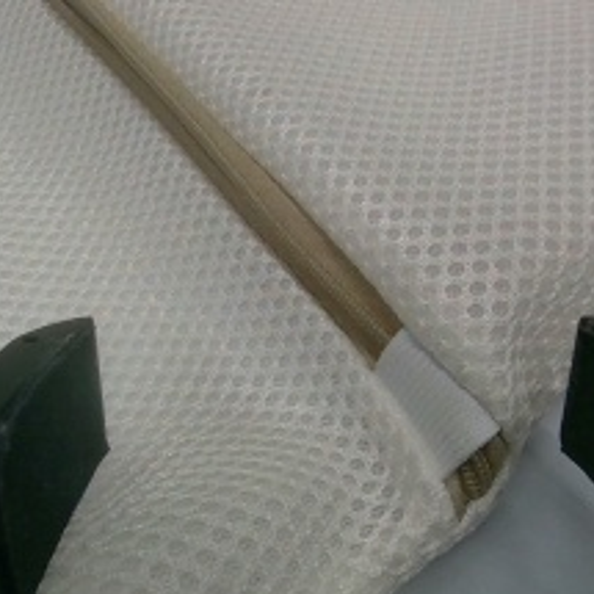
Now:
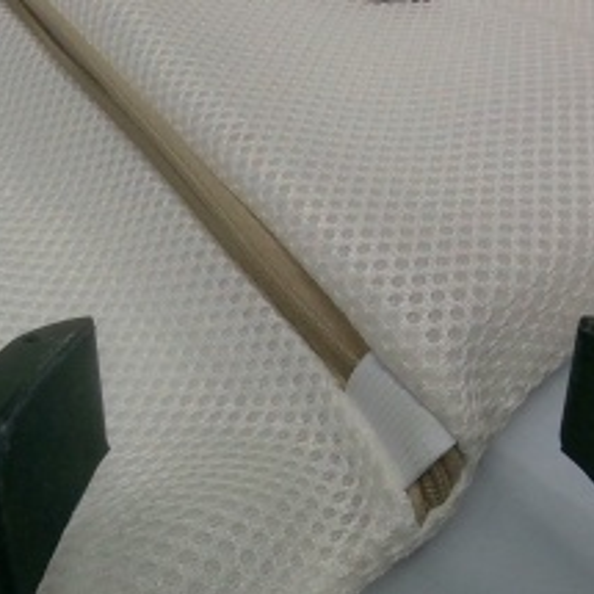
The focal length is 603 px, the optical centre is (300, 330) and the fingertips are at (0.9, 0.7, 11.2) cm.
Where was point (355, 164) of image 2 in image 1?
[384, 122]
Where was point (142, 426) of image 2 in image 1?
[152, 409]
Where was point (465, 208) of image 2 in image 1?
[508, 170]
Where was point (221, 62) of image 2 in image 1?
[235, 11]
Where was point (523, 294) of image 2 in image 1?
[575, 265]
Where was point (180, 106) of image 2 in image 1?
[192, 59]
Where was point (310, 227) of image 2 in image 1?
[337, 191]
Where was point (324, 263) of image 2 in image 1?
[352, 231]
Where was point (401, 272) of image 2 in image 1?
[439, 240]
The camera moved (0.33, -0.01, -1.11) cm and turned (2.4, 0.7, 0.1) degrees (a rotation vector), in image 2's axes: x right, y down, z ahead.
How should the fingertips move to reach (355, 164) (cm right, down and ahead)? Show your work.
In image 1: (384, 122)
Lens distortion: small
Corrected for the turn = (384, 122) rotated by (-2.4, -0.7, -0.1) degrees = (375, 150)
Disparity in x = 375 − 355 = 20 px
Pixels from centre = 375 − 300 = 75 px
Depth = (focal length × move right − pixels from centre × move ahead) / disparity = (603 × 0.33 − 75 × (-1.11)) / 20 = (198.99 − (-83.25)) / 20 = 282.24 / 20 = 14.1 cm
Right of the camera = (x − centre x) × depth / focal length = (355 − 300) × 14.1 / 603 = 1.3 cm
Down from the camera = (y − centre y) × depth / focal length = (164 − 330) × 14.1 / 603 = -3.9 cm
Offset = (right, down, depth) − fingertips = (1.3, -3.9, 14.1) − (0.9, 0.7, 11.2) = (0.4, -4.6, 2.9) cm
Between the fingers? no
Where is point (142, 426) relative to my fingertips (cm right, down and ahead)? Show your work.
In image 1: (152, 409)
Lens distortion: small
Corrected for the turn = (152, 409) rotated by (-2.4, -0.7, -0.1) degrees = (143, 435)
Disparity in y = 435 − 426 = 9 px, too small to triangulate
Estimated depth ≈ 12.4 cm
Right of the camera = (x − centre x) × depth / focal length = (142 − 300) × 12.4 / 603 = -3.2 cm
Down from the camera = (y − centre y) × depth / focal length = (426 − 330) × 12.4 / 603 = 2.0 cm
Offset = (right, down, depth) − fingertips = (-3.2, 2.0, 12.4) − (0.9, 0.7, 11.2) = (-4.1, 1.3, 1.2) cm
Between the fingers? maybe
